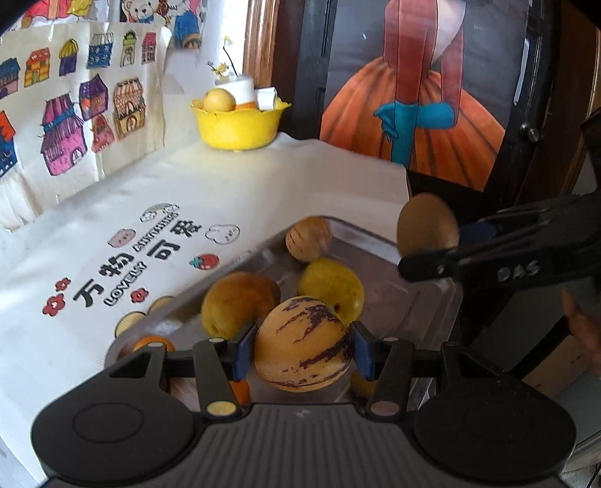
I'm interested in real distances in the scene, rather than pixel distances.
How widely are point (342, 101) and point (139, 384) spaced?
88.5 centimetres

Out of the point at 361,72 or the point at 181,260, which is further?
the point at 361,72

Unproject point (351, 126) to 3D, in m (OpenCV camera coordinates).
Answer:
(0.153, -0.425, 0.800)

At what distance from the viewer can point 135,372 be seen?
0.240 ft

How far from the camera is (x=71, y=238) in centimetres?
27.9

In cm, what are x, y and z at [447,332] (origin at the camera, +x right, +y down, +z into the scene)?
(12.6, 6.3, 21.4)

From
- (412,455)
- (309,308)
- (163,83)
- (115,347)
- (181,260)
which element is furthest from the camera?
(163,83)

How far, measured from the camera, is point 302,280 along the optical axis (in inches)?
8.57

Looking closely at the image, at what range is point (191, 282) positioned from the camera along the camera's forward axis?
0.256 m

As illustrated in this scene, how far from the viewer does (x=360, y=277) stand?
28.5 cm

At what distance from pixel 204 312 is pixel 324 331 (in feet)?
0.319

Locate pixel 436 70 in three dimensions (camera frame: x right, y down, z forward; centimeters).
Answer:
(39.5, -56.5, 61.2)

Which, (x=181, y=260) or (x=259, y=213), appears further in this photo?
(x=259, y=213)

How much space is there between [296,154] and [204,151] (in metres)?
0.197

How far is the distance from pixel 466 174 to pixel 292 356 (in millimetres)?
929

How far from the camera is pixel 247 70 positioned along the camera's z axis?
1.818 feet

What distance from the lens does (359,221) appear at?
37.2cm

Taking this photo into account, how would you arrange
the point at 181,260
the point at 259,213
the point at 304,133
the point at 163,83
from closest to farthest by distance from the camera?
the point at 181,260
the point at 259,213
the point at 163,83
the point at 304,133

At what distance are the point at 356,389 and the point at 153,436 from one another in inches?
6.18

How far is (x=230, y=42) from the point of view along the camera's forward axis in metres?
0.507

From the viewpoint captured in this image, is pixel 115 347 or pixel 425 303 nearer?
pixel 115 347

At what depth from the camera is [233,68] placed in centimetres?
49.6

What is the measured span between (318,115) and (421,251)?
772 millimetres
